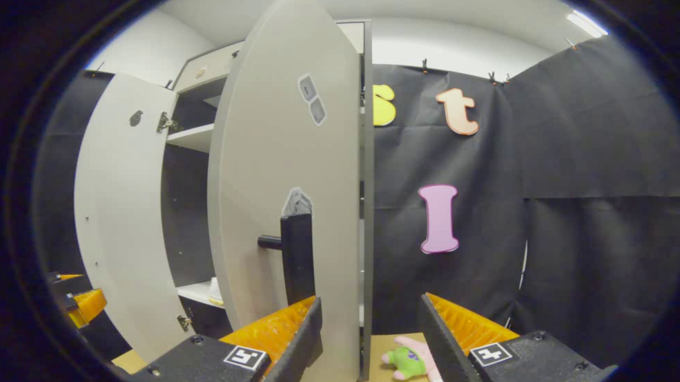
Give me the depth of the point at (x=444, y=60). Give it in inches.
~34.4 in

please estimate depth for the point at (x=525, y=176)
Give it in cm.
~70.9 cm

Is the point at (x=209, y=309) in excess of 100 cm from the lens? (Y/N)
N

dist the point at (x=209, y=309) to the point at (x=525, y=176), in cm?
~134.3 cm

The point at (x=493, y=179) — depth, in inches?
~30.8 in

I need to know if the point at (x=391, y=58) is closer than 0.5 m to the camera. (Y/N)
N

